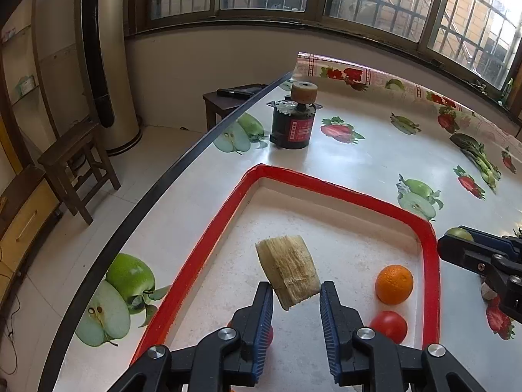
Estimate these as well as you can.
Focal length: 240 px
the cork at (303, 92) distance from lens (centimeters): 26
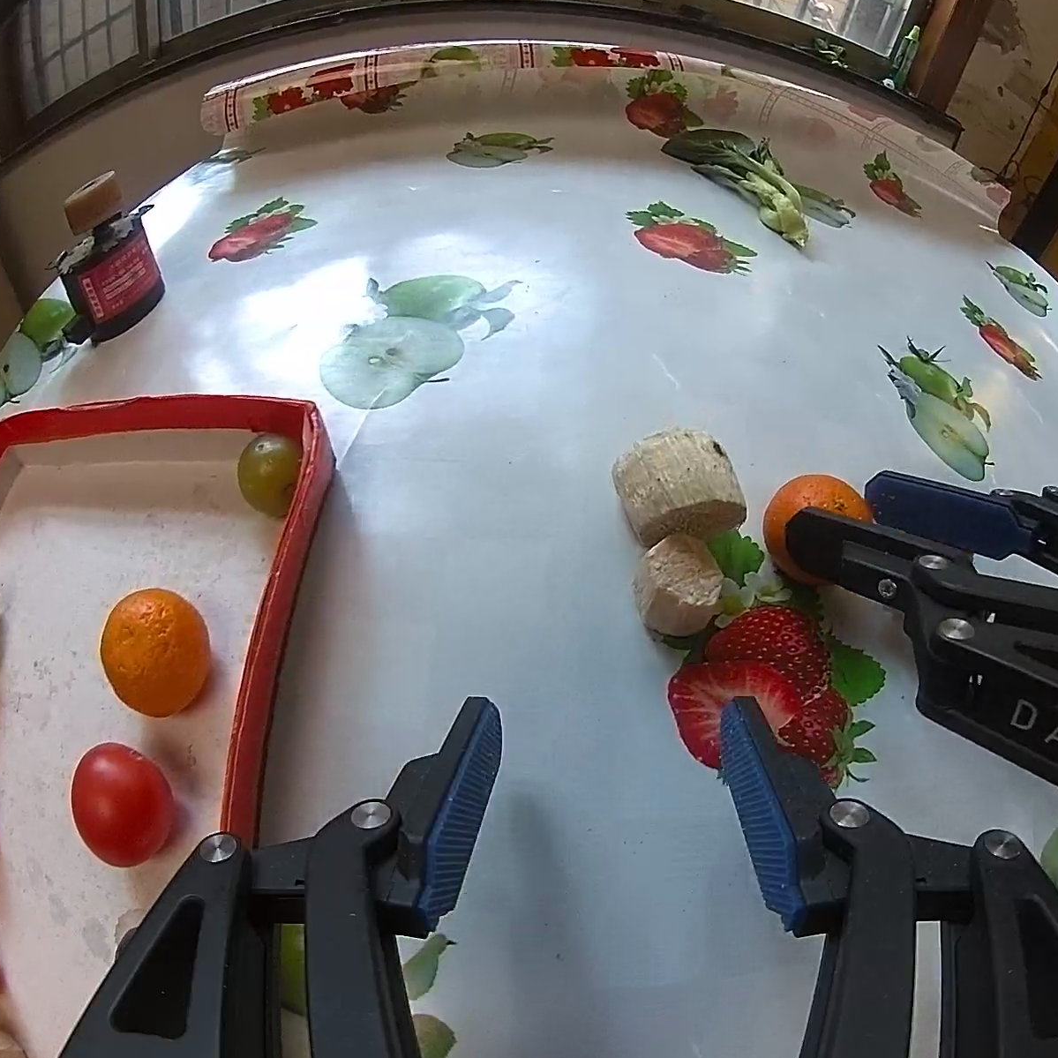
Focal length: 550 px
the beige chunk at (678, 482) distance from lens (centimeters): 15
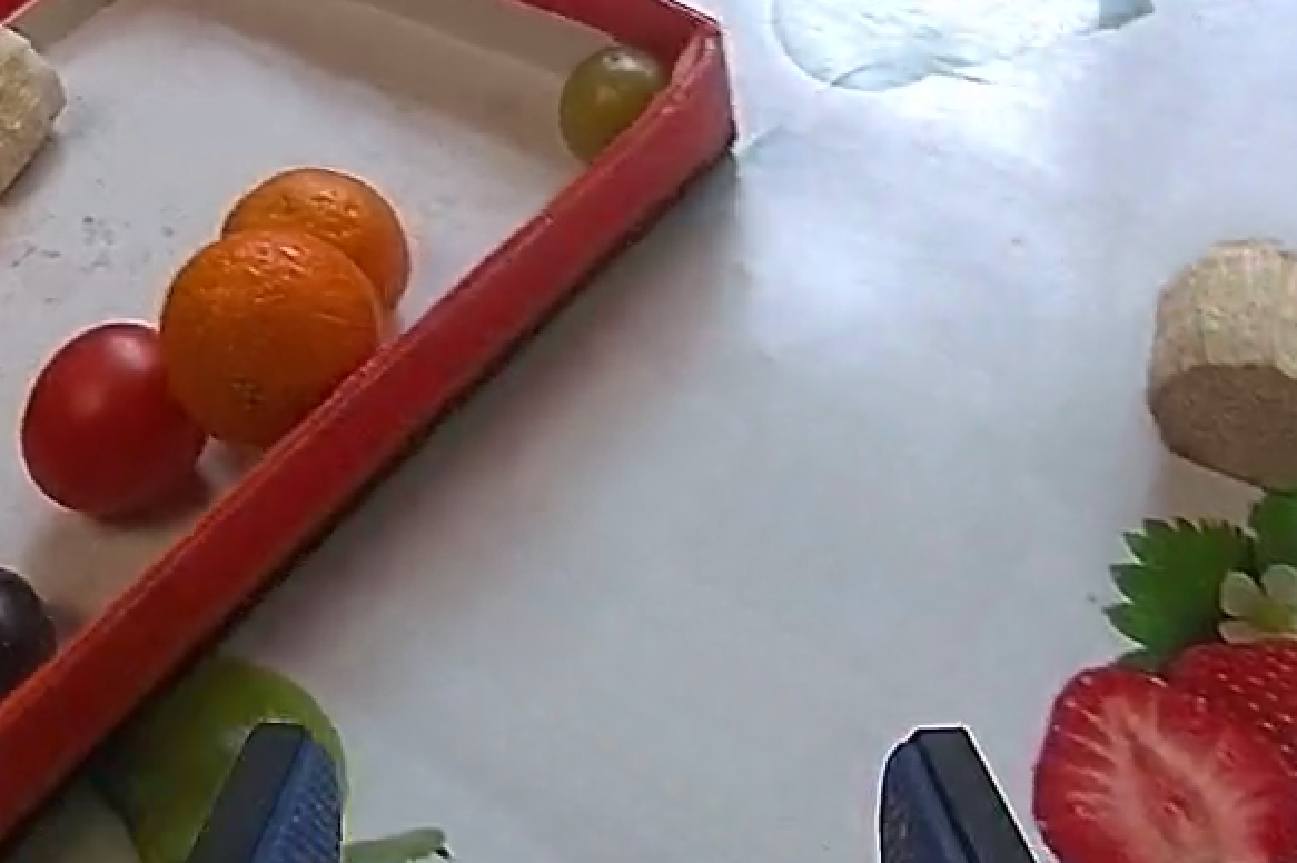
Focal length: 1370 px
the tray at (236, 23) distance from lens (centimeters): 33
